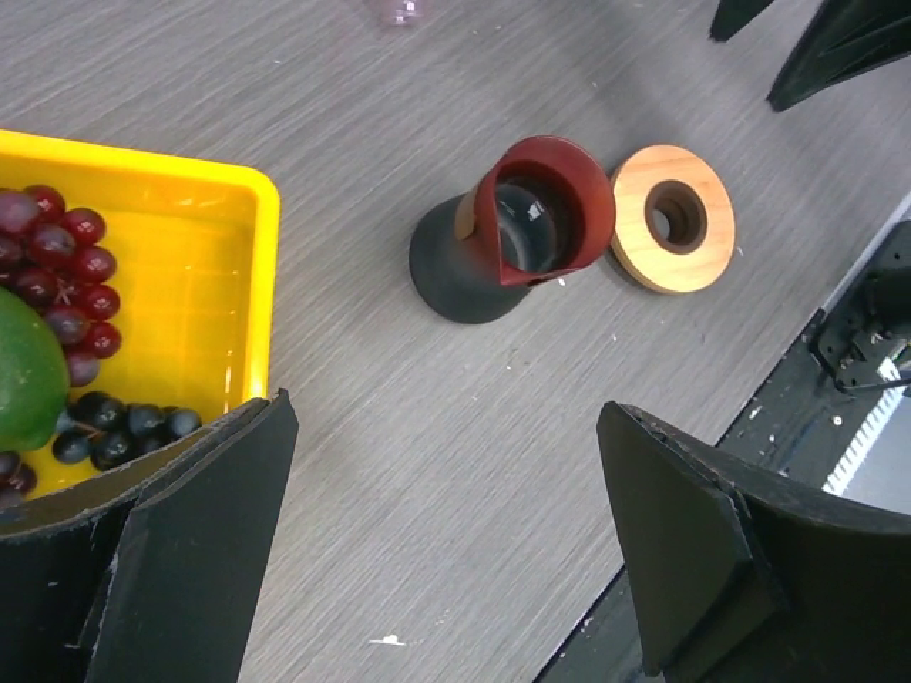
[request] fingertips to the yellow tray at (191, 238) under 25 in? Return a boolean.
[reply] True
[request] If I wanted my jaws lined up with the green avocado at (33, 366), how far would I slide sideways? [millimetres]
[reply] Left by 184 mm.
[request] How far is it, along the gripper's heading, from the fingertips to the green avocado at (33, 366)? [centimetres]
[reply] 6.9 cm.
